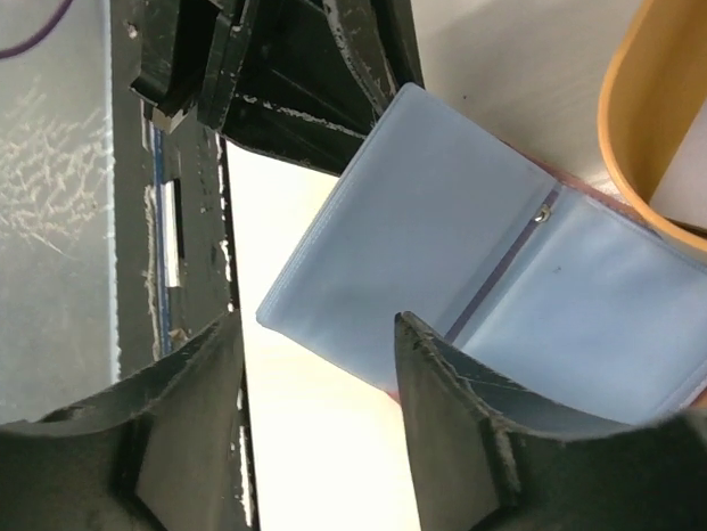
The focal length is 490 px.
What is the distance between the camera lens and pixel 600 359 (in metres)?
0.160

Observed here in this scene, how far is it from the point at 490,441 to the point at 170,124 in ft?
0.445

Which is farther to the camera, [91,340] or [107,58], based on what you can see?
[107,58]

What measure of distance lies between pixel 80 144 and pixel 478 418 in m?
0.420

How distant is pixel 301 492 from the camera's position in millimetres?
224

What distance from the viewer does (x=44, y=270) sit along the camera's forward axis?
0.404 metres

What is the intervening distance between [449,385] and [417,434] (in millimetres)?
25

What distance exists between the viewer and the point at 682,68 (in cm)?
13.7

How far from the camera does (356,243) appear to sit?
6.47 inches

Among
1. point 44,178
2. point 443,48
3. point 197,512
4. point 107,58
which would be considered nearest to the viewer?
point 197,512

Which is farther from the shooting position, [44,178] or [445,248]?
[44,178]

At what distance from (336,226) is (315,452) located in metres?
0.115

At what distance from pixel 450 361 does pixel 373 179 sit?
0.243 feet

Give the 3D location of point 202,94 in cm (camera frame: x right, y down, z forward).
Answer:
(-4.9, -5.5, 15.5)

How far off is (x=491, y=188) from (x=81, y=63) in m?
0.402

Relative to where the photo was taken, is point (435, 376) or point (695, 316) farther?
point (695, 316)

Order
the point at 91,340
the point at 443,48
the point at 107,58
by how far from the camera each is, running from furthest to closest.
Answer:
the point at 107,58, the point at 91,340, the point at 443,48

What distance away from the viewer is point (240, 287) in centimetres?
26.3

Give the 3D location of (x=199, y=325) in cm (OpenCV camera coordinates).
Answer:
(-8.9, 3.4, 27.8)

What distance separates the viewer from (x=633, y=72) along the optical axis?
129 millimetres

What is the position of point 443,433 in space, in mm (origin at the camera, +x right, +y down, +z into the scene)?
(15, 29, 85)

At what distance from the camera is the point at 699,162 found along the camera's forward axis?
5.23 inches

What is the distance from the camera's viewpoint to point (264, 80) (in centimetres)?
15.5
